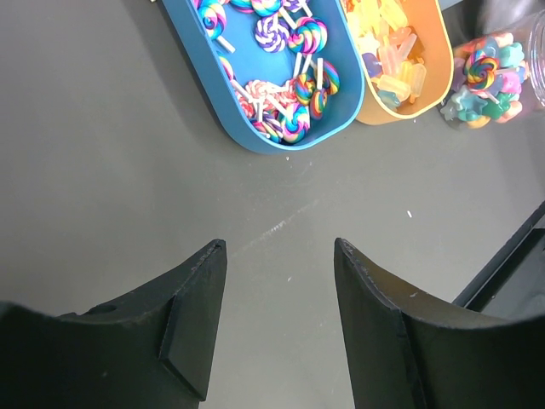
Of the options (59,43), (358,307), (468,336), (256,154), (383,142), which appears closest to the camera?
(468,336)

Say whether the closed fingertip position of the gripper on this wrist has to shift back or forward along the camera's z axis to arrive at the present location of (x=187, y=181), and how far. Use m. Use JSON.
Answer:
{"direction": "forward", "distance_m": 0.071}

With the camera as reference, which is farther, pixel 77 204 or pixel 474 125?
pixel 474 125

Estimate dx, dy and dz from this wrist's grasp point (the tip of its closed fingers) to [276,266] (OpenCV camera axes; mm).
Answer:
(-1, 28, 105)

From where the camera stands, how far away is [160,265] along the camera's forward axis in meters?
0.214

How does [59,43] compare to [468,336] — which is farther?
[59,43]

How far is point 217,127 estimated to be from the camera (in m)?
0.229

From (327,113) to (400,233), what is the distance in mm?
142

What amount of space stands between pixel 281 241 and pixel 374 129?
0.133 metres

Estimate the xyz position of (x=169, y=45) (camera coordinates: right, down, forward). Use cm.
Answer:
(-6.9, -10.2, 21.2)

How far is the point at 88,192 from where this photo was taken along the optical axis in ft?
0.633

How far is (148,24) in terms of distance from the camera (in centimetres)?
20.5

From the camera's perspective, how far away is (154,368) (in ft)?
0.223

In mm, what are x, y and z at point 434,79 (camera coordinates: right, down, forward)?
(137, -109, 287)

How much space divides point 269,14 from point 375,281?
0.671 ft

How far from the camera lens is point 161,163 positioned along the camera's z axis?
0.695ft

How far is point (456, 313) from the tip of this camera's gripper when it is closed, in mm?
89

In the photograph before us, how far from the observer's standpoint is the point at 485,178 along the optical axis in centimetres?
38.2

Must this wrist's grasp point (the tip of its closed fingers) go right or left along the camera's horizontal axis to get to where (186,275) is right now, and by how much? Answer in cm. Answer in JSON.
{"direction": "left", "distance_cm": 2.8}

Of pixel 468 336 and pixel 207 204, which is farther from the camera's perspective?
pixel 207 204

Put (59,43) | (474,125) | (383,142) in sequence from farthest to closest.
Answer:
(474,125), (383,142), (59,43)

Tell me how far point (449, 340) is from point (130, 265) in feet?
0.645

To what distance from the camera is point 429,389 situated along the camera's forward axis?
2.33 inches

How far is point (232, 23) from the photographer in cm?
22.5

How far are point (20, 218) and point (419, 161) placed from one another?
0.320 metres

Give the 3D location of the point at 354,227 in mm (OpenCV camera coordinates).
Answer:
(68, 19, 290)

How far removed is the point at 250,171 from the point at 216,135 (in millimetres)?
35
